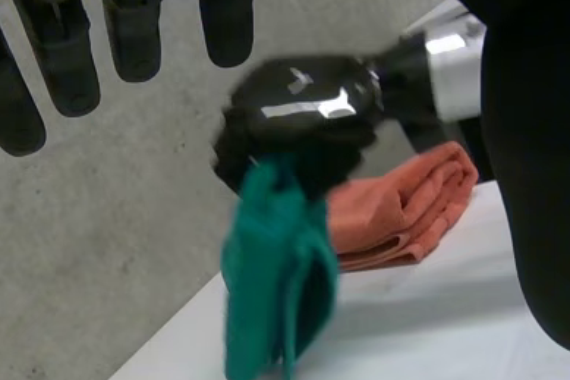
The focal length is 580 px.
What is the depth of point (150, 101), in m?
0.933
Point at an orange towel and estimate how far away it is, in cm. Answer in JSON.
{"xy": [387, 219], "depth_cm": 62.0}
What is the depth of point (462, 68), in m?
0.391
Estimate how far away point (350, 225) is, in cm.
66.6
